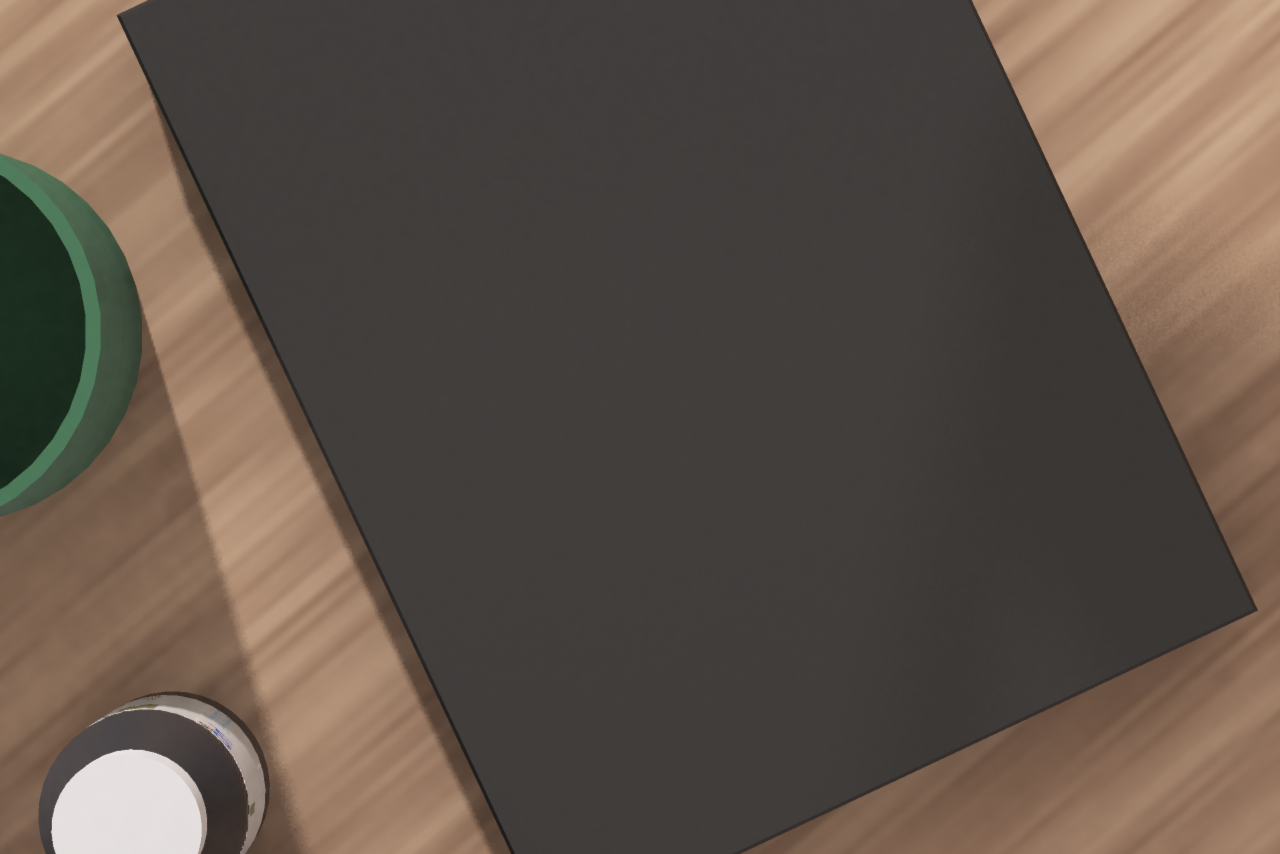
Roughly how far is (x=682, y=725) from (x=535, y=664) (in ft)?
0.111

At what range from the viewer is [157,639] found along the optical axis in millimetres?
1124

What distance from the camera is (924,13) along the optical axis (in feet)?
3.581

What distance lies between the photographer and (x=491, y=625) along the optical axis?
1.093 m

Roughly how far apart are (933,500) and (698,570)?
0.052m

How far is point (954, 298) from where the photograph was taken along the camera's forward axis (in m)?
1.092

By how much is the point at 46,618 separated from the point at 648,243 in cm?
15.8

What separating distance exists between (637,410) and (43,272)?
136 millimetres

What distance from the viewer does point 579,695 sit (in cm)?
109.3

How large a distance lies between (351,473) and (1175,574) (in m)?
0.177

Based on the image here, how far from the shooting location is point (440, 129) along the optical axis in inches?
42.97

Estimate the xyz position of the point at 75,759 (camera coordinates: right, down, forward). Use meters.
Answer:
(-0.115, 0.068, 1.045)

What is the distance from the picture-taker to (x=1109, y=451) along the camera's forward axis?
43.01 inches

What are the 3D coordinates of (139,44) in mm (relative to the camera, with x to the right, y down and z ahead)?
(-107, -82, 1091)

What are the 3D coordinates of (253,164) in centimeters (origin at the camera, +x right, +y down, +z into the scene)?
(-8.2, -5.6, 109.2)

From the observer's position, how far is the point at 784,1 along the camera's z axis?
42.96 inches

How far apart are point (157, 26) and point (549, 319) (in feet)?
0.342

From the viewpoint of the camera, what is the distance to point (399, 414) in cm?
109.2
